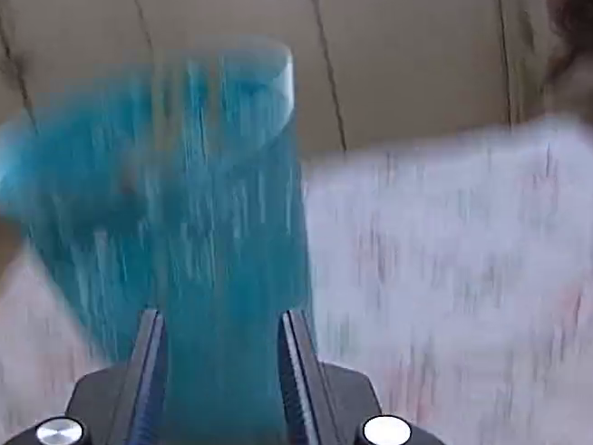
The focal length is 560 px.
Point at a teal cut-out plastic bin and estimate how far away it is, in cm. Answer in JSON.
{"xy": [156, 188], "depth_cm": 17.9}
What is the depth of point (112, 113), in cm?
27.7
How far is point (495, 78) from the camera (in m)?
1.031
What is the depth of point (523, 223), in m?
0.345
